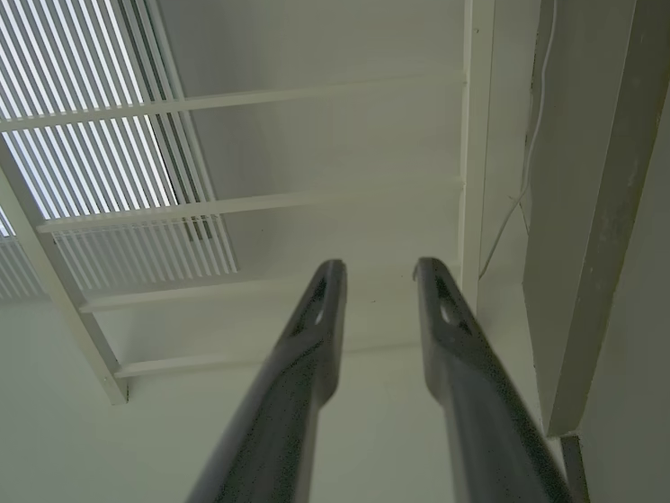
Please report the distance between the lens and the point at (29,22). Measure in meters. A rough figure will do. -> 0.78 m
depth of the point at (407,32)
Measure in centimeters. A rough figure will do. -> 91 cm
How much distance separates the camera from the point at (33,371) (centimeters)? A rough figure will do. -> 120 cm
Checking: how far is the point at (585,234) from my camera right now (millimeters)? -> 739 mm
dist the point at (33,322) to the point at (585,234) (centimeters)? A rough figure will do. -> 138 cm
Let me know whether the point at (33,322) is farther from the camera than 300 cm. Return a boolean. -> False
